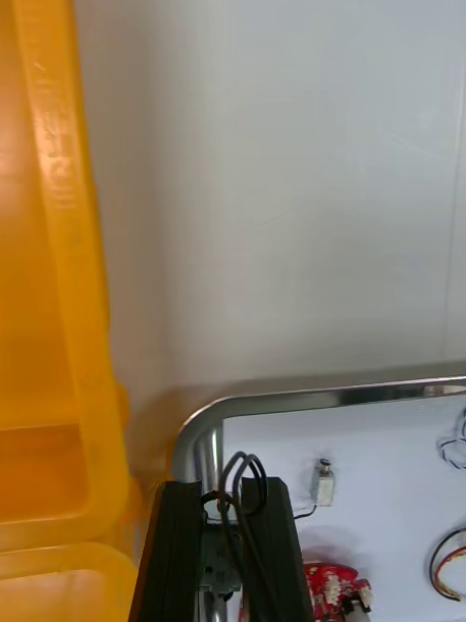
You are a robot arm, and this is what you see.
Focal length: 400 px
Taking depth into account, what's the distance between the spot at pixel [400, 525] and the shiny metal tray seen at [298, 397]?
15.0 cm.
Say how far the spot at pixel [436, 32] is from the spot at pixel [238, 30].
10.2 cm.
What's the range from the camera to the shiny metal tray seen at [298, 397]?
20.9 cm.
Let me know the depth of the spot at pixel [247, 166].
20.5 cm.
